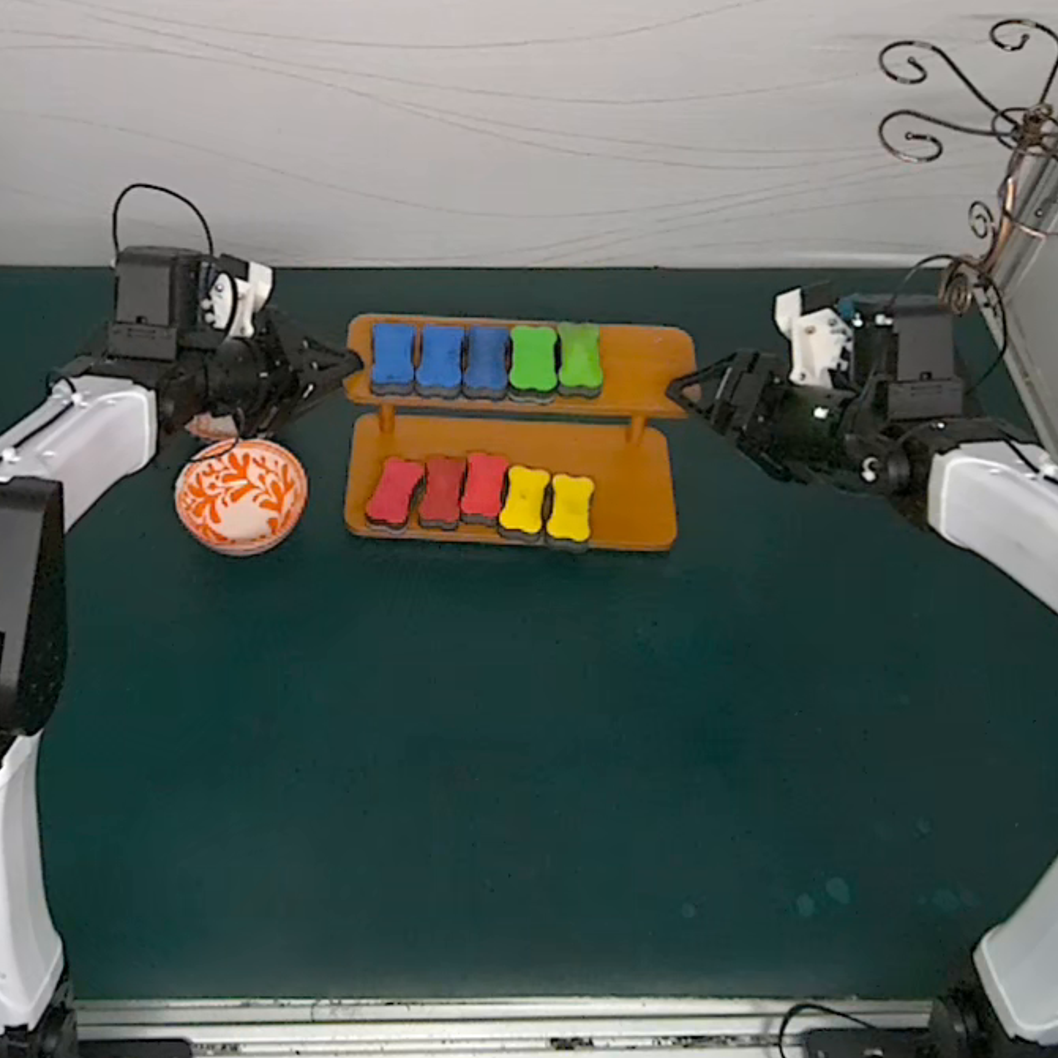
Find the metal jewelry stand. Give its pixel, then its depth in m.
(1036, 149), 0.894 m
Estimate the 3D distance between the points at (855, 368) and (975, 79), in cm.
31.3
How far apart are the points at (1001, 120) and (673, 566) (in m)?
0.450
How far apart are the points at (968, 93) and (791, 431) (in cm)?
33.0
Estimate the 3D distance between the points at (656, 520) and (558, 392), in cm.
18.0
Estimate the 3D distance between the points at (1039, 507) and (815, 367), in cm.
27.8
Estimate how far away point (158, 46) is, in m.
1.060
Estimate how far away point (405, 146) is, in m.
1.143
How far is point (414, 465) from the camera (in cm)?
105.2
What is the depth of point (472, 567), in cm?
100.1
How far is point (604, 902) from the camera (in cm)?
83.8
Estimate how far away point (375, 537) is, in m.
1.035
